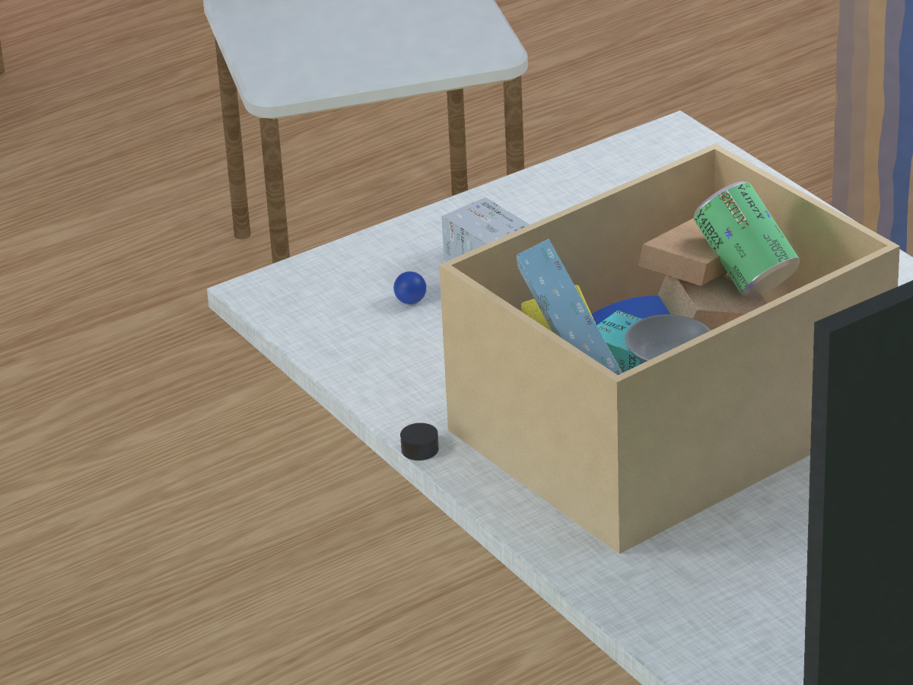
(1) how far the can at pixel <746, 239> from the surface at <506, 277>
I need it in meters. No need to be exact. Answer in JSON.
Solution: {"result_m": 0.3}
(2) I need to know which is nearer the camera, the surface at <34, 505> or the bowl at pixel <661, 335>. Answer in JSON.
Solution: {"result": "bowl at pixel <661, 335>"}
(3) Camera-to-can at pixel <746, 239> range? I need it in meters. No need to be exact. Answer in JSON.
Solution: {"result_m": 3.2}
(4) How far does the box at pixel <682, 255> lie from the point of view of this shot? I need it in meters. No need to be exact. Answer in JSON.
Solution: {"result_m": 3.2}
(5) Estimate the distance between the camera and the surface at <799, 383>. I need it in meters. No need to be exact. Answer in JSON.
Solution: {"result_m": 3.2}
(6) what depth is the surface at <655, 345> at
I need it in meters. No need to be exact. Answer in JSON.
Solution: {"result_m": 3.2}
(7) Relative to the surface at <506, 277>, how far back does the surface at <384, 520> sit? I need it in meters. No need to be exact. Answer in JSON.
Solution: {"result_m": 1.0}
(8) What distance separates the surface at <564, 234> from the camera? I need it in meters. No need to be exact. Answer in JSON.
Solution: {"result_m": 3.3}
